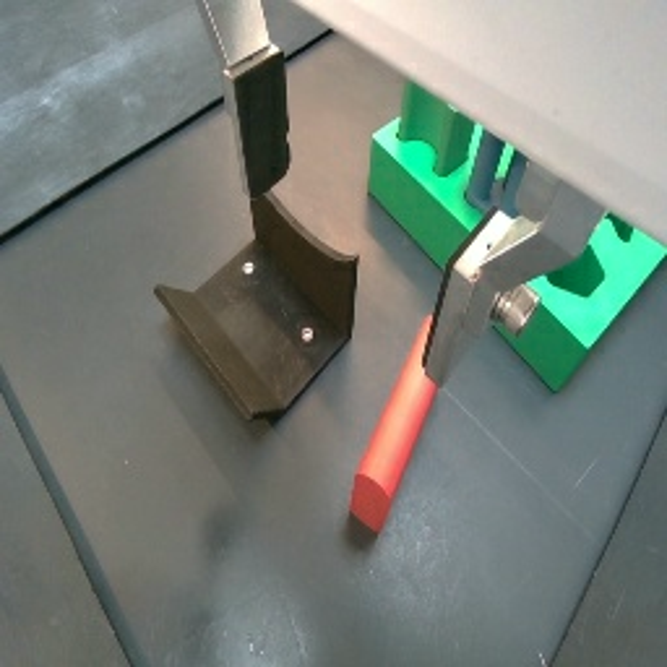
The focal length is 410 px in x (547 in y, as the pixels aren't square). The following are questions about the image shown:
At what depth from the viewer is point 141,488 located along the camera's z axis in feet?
0.941

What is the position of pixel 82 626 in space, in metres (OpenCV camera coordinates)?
(-0.140, 0.127, 0.232)

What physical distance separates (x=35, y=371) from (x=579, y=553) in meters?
0.420

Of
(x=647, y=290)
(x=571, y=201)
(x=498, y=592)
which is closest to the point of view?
(x=571, y=201)

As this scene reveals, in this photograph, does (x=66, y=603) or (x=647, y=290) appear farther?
(x=647, y=290)

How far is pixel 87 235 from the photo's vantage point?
1.290 ft

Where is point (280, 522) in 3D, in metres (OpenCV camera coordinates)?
(-0.031, 0.097, 0.278)

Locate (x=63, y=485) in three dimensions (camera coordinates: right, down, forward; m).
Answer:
(-0.187, 0.082, 0.287)

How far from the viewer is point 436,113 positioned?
0.359 meters

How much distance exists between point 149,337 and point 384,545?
226mm

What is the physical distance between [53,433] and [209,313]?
134 mm

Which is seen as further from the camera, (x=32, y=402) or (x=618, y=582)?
(x=32, y=402)

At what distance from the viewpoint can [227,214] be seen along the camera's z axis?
40.6cm

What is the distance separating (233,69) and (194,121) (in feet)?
1.194

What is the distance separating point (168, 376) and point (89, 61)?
281mm

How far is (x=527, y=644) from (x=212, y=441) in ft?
0.759

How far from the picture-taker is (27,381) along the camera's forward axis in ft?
1.060

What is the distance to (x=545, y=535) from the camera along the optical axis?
0.903ft

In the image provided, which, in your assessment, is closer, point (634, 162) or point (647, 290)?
point (634, 162)

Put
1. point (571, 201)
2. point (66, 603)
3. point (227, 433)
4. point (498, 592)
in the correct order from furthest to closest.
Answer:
point (227, 433) > point (498, 592) > point (66, 603) > point (571, 201)

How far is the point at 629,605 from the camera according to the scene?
234 millimetres

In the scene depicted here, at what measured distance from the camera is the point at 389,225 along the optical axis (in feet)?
1.320

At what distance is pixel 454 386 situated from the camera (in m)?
0.324
